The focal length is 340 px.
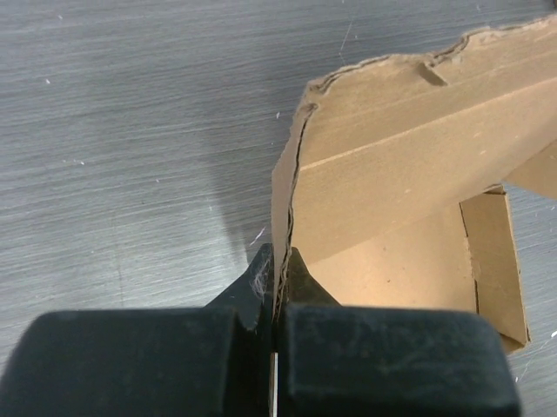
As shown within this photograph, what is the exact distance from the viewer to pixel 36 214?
0.30m

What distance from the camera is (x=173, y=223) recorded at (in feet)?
1.08

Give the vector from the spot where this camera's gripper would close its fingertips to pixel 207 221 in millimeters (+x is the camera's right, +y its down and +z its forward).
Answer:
(-68, -6, 187)

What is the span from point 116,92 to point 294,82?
16.4 centimetres

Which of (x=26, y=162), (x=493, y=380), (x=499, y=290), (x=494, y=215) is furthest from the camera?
(x=499, y=290)

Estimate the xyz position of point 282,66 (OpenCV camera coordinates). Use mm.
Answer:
(3, -139, 327)

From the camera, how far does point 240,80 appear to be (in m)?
0.32

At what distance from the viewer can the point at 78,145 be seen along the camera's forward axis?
0.985ft

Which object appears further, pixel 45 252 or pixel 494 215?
pixel 494 215

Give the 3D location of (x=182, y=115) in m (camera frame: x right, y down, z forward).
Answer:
(-0.089, -0.088, 0.315)

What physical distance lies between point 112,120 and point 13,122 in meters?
0.08

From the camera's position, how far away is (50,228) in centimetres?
30.6

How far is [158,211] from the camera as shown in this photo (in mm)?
325

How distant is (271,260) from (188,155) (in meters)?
0.23

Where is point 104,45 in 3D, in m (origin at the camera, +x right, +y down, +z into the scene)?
(-0.151, -0.143, 0.292)

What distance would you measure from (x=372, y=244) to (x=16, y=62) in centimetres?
36.5

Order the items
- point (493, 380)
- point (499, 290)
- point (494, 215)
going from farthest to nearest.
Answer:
1. point (499, 290)
2. point (494, 215)
3. point (493, 380)

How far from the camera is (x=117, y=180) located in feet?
1.02

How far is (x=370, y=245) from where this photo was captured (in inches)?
14.30

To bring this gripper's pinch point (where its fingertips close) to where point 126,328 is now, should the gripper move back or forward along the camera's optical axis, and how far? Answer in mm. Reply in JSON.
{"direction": "back", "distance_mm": 116}

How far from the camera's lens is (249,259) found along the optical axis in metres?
0.35

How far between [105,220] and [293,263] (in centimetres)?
26.0

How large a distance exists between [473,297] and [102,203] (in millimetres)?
419

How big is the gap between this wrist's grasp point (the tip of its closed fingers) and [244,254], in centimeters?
20.6

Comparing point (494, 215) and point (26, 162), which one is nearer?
point (26, 162)

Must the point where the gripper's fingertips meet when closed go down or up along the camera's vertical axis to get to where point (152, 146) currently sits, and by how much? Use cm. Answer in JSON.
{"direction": "up", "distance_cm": 7.6}

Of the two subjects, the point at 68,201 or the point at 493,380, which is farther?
the point at 68,201
